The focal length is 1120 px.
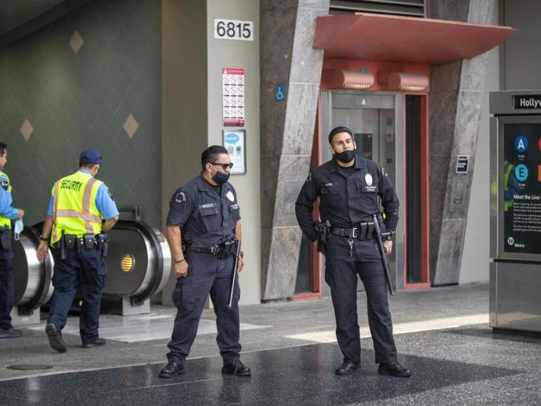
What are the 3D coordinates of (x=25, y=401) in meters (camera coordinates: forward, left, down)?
(7.28, 1.59, 1.29)

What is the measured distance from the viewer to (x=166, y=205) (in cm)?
1291

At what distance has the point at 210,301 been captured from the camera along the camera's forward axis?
41.0 feet

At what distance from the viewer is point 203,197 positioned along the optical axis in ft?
27.1

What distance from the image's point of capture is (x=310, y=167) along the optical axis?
1345 cm

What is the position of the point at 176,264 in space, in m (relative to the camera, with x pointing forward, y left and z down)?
(8.10, 0.68, 0.44)

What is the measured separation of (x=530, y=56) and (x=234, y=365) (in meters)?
8.78

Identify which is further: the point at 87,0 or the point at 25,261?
the point at 87,0

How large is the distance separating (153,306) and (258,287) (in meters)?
1.23

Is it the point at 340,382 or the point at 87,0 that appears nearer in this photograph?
the point at 340,382

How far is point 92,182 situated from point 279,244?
145 inches

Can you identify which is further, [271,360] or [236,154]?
[236,154]

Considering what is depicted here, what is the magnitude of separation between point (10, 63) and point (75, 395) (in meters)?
9.39

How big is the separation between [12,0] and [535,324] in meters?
7.42

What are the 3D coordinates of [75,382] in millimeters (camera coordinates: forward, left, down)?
(7977, 1387, 1273)

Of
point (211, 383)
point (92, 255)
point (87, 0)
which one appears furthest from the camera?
point (87, 0)

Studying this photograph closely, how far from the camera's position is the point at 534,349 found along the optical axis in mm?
9510

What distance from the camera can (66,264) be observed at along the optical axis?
9539mm

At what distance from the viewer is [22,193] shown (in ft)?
51.5

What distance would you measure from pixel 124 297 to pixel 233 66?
2.84m

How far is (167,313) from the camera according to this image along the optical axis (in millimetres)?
12135

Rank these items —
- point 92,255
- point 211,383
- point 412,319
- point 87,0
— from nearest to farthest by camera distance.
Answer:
point 211,383, point 92,255, point 412,319, point 87,0

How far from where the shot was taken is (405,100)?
14360 mm
